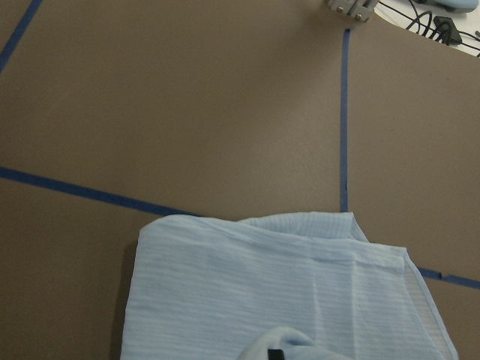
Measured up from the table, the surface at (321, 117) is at 0.0 centimeters.
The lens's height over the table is 33.9 centimeters.
